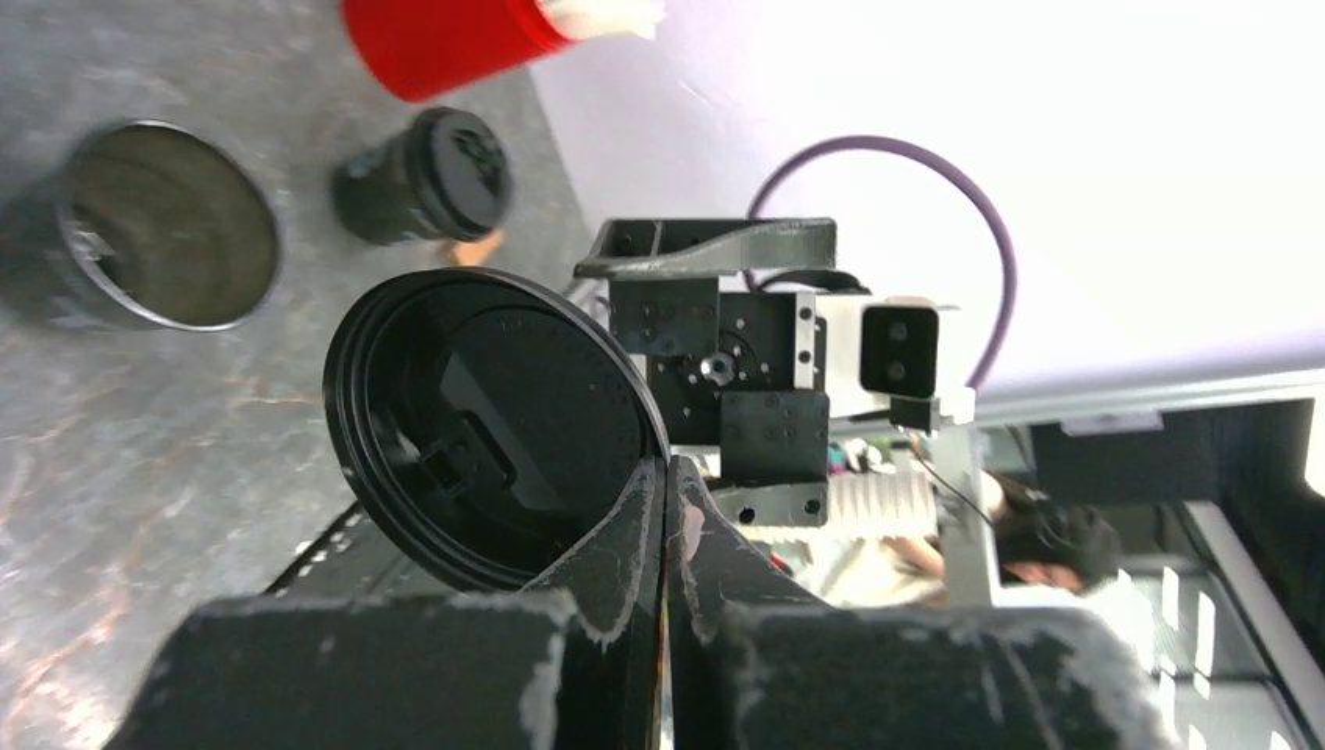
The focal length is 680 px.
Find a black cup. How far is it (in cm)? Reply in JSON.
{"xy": [421, 188], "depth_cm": 42.2}
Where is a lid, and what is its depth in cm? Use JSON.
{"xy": [471, 171], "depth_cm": 45.2}
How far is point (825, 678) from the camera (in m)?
0.031
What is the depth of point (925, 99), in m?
0.692
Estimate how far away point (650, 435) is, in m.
0.152
